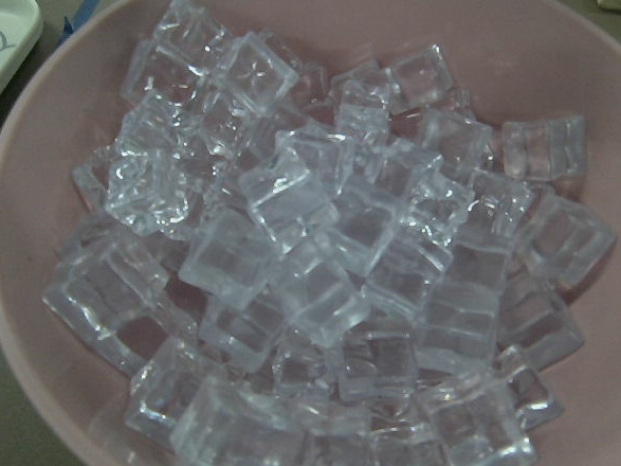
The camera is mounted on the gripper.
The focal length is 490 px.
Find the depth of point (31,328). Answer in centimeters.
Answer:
11.5 centimeters
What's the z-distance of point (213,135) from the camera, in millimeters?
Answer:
174 millimeters
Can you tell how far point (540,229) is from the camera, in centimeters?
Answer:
17.5 centimeters
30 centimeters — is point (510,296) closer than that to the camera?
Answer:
yes
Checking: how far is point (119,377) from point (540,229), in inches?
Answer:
5.7 inches
